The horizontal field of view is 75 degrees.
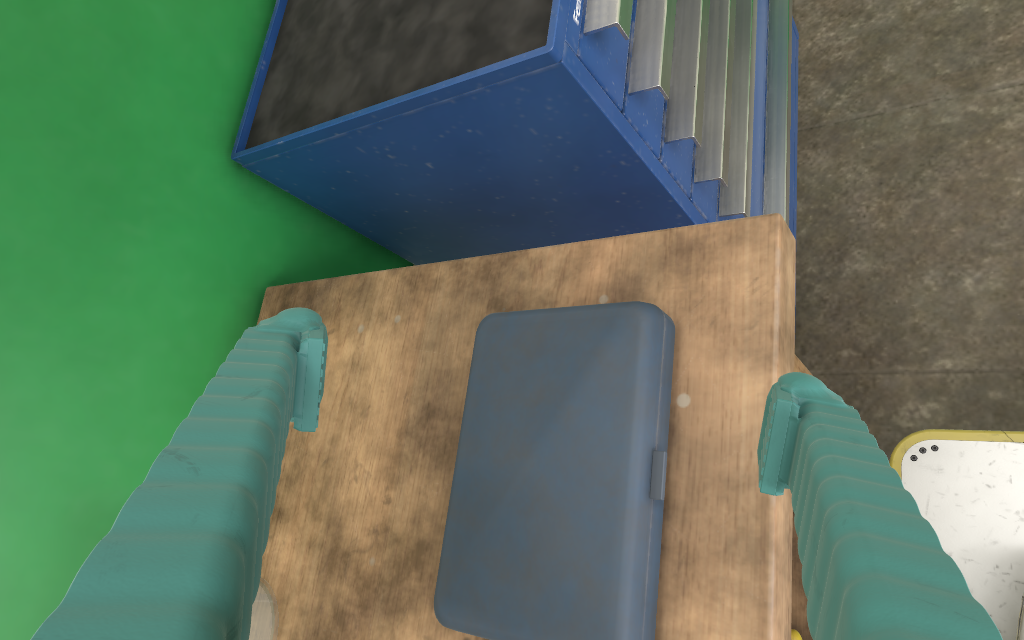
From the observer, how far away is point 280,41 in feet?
2.834

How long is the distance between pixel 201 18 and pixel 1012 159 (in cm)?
133.9

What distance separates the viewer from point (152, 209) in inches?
29.17

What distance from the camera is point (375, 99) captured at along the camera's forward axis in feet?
2.286

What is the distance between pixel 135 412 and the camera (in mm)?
713

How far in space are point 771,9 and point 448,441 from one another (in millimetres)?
1022

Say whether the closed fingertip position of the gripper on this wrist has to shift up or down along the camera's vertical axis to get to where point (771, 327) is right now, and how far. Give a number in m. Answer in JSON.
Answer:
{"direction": "up", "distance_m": 0.027}

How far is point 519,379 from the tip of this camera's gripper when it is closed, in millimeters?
220

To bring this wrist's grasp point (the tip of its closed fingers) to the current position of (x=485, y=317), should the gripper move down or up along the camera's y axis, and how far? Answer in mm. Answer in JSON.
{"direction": "up", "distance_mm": 34}

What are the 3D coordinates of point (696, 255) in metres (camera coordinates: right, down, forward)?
(0.143, -0.050, 0.520)

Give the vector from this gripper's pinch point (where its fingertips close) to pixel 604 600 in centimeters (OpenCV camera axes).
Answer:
(4.5, 14.6, 12.6)

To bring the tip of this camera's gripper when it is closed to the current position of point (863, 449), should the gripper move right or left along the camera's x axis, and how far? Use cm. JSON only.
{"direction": "right", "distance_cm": 9.4}

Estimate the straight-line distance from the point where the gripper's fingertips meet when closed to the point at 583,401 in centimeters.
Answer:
18.7

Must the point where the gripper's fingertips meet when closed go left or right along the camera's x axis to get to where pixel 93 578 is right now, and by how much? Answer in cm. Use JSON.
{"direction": "left", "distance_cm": 7.0}

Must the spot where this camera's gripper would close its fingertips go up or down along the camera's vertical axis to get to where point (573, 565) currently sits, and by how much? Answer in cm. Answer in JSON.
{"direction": "down", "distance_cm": 13.1}

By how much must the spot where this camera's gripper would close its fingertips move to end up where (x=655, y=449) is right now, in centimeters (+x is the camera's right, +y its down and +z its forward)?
(8.5, 5.7, 16.1)

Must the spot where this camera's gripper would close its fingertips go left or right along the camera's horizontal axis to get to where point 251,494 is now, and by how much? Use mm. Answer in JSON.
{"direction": "left", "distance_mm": 63}

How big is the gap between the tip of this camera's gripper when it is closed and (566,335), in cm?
21.1

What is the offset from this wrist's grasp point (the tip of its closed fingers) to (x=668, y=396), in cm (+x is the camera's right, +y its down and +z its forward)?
(9.9, 2.3, 18.4)

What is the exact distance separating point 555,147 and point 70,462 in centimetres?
57.4
